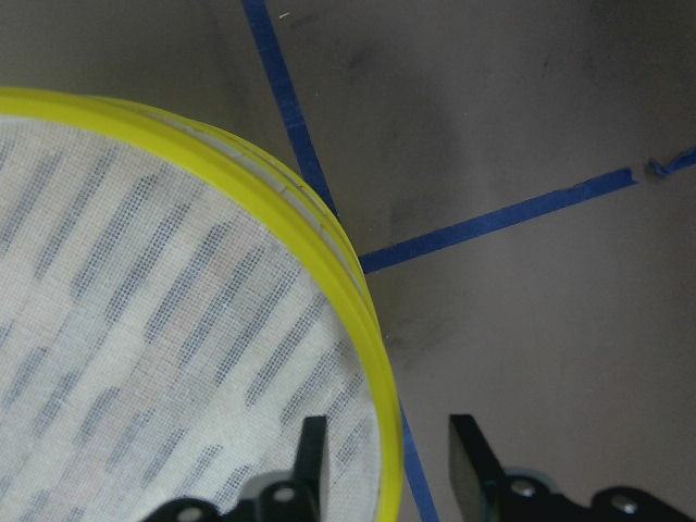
<question>i need the depth for point column 228, row 281</question>
<answer>16.8cm</answer>
<question>For point column 338, row 37 and point column 265, row 314, how much farther from the camera is the first?</question>
<answer>6.6cm</answer>
<question>How far off is point column 228, row 281 from point column 112, row 228?</question>
<answer>4.1cm</answer>
<question>Order point column 112, row 228 and point column 128, row 17 by distance to the camera: which is closest?</question>
<answer>point column 112, row 228</answer>
<question>What is the distance between point column 338, row 37 and point column 293, row 79, measured point to point?</question>
<answer>2.9cm</answer>
<question>Measure point column 265, row 314 to point column 128, row 17, straight line.</question>
<answer>16.1cm</answer>
<question>What's the z-distance of point column 572, row 168 from the camera?</question>
<answer>25.5cm</answer>
